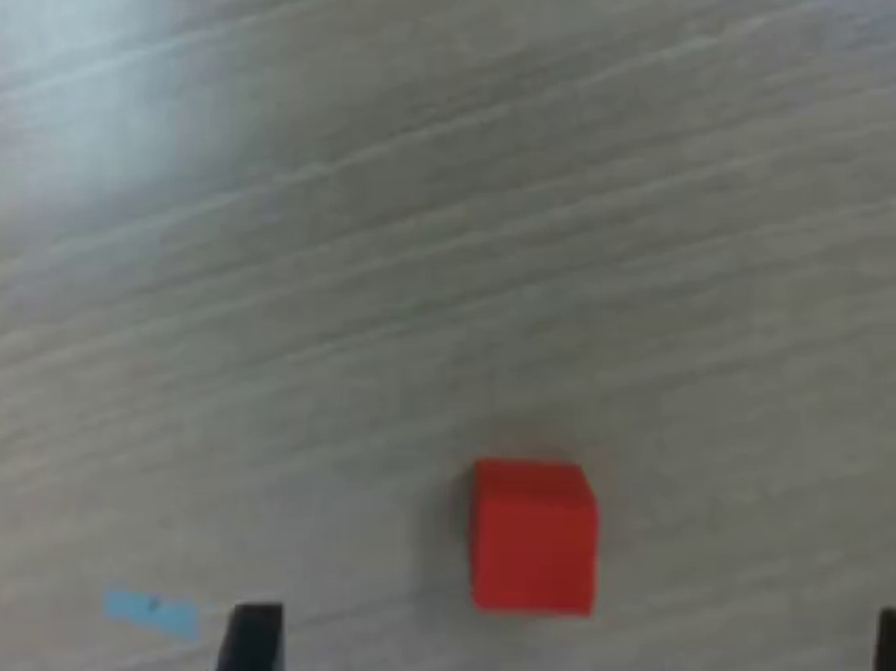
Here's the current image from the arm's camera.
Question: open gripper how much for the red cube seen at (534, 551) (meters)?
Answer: The red cube seen at (534, 551) is approximately 0.026 m in width.

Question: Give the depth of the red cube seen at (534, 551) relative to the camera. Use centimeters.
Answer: Along the camera's viewing axis, the red cube seen at (534, 551) is 21.7 cm out.

